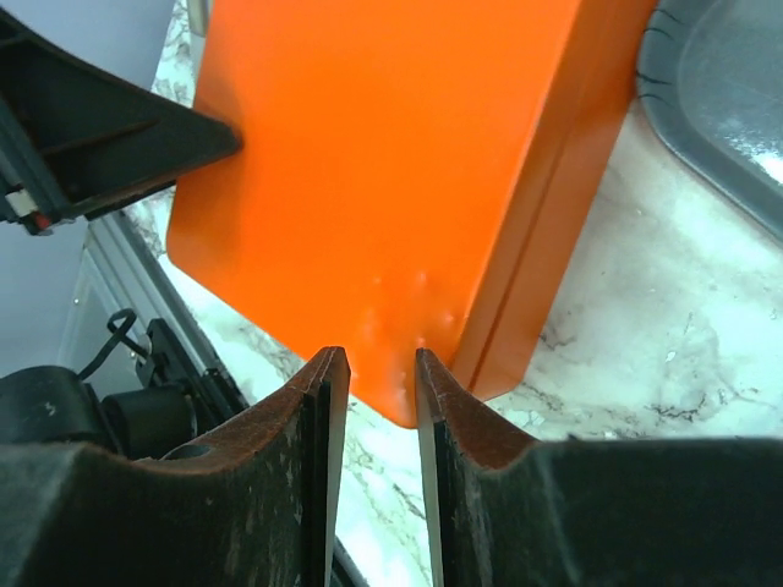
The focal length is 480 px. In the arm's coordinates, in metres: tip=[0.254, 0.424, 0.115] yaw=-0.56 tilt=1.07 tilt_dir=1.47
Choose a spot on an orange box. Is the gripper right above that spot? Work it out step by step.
Orange box: pixel (398, 208)
Spot straight below the gripper: (418, 355)
Error right in the picture ≈ -0.006 m
Error up in the picture ≈ 0.052 m
Picture right, in the arm's axes = (cos(yaw), sin(yaw)) = (cos(-0.56), sin(-0.56)) = (0.847, -0.531)
Picture up, in the arm's axes = (-sin(yaw), cos(yaw)) = (0.531, 0.847)
Move = error right * picture right + error up * picture up = -0.006 * (0.847, -0.531) + 0.052 * (0.531, 0.847) = (0.023, 0.047) m
New position = tip + move = (0.254, 0.424) + (0.023, 0.047) = (0.277, 0.471) m
Length of the move = sqrt(0.023^2 + 0.047^2) = 0.052 m
Lined up (within 0.02 m)? 0.052 >= 0.02, so no
